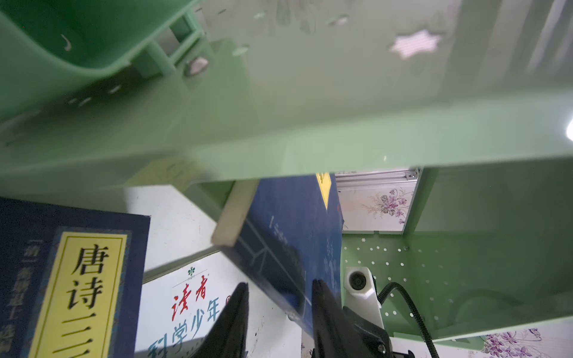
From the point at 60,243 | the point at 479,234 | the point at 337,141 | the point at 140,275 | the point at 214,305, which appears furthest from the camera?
the point at 214,305

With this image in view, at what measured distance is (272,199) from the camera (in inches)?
3.15

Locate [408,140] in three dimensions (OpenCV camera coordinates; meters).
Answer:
(0.023, -0.006, 0.037)

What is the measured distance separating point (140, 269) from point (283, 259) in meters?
0.107

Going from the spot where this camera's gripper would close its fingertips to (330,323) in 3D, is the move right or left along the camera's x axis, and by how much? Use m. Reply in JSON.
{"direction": "right", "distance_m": 0.017}

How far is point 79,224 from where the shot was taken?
113 mm

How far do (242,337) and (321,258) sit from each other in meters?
0.072

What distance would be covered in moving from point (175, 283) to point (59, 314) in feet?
0.295

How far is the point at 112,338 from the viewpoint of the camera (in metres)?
0.113

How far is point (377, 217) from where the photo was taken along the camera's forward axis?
2.270 feet

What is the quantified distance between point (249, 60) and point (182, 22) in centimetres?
4.7

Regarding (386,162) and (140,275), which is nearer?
(386,162)

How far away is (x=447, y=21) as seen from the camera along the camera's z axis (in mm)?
44

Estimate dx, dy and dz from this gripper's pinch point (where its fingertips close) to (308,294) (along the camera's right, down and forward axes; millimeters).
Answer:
(15, 9, 15)

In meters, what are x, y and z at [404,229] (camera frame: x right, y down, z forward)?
(0.276, 0.113, 0.454)

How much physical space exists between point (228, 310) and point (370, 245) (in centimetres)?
49.5

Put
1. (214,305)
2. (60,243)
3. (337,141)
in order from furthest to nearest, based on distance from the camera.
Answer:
(214,305), (60,243), (337,141)

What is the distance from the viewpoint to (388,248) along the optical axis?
1.564 feet

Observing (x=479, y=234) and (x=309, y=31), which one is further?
(x=479, y=234)

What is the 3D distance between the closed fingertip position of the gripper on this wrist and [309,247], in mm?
31

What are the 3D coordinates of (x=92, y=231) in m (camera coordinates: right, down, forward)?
(-0.111, 0.030, 0.117)

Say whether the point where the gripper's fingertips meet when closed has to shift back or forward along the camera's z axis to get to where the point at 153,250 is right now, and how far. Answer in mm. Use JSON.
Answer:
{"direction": "forward", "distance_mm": 78}

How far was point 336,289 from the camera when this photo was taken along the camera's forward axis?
17.7cm

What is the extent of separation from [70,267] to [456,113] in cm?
16.8

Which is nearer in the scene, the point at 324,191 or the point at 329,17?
the point at 329,17

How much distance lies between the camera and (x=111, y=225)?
12.5 centimetres

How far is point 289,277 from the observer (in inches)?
3.53
